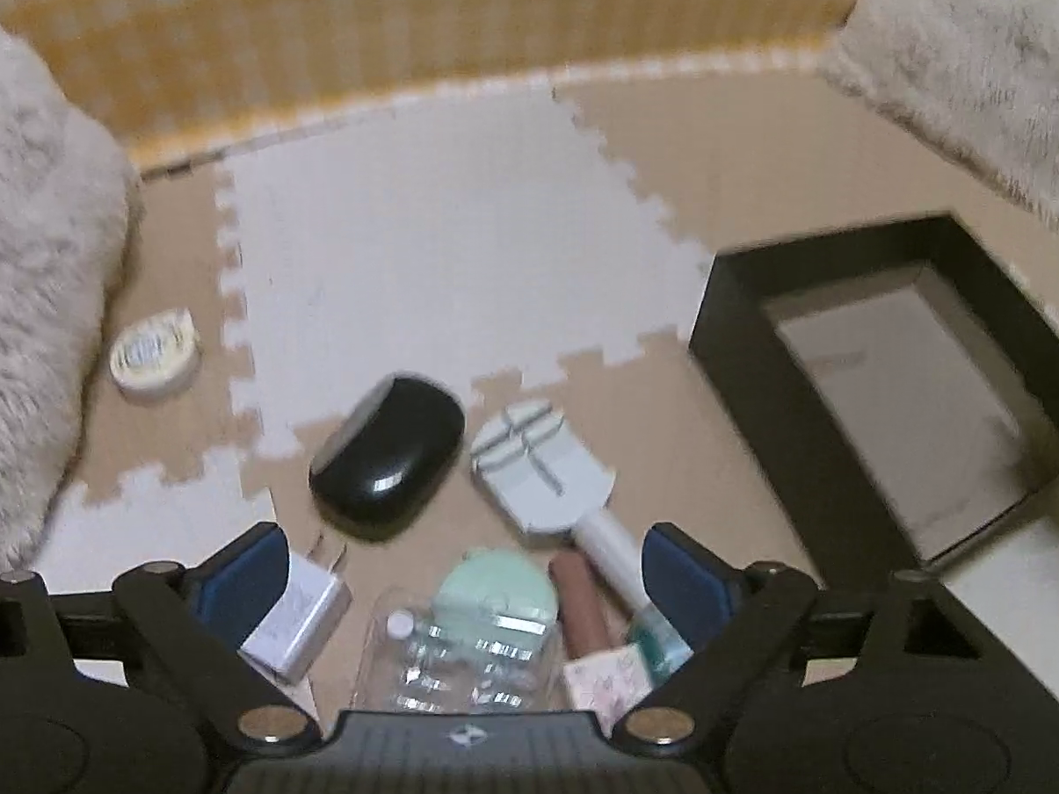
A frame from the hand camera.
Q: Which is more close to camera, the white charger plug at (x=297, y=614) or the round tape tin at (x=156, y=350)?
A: white charger plug
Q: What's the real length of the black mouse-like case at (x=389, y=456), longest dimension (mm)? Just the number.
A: 80
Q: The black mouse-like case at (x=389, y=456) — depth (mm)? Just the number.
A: 279
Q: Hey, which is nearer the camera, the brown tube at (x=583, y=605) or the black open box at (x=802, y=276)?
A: brown tube
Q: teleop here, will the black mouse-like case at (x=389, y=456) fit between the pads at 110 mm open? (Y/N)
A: Y
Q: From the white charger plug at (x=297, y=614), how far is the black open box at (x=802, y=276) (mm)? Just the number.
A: 304
